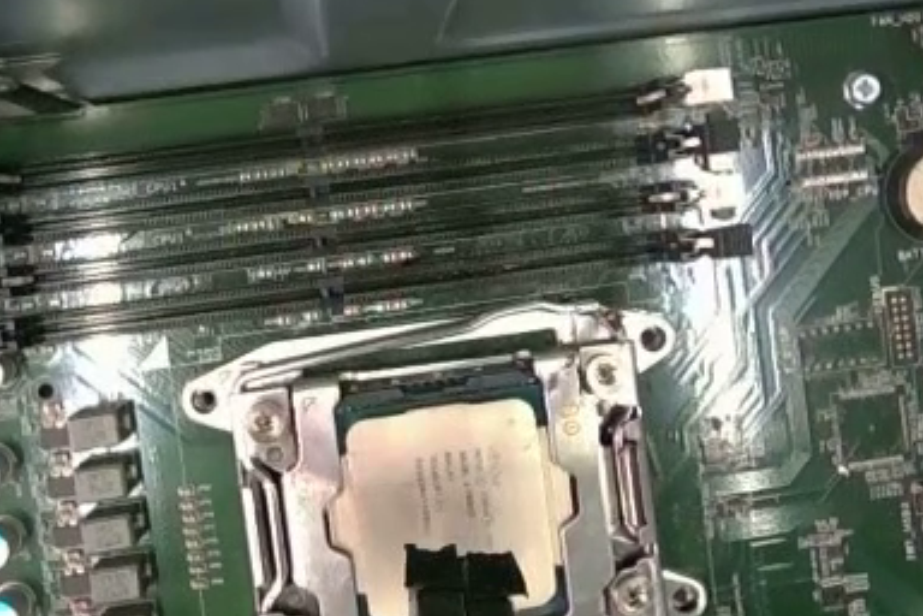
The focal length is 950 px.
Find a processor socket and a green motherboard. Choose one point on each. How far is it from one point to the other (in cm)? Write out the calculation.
Processor socket: pixel (484, 434), depth: about 19.3 cm
Green motherboard: pixel (878, 342), depth: about 20.6 cm
Offset across the image: about 8.9 cm
Depth offset = 20.6 - 19.3 = 1.3 cm
Distance = sqrt(offset across the image^2 + depth offset^2) = sqrt(8.9^2 + 1.3^2) = 9.0 cm
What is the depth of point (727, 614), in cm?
20.4
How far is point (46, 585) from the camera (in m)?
0.197
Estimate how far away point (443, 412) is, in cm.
19.2
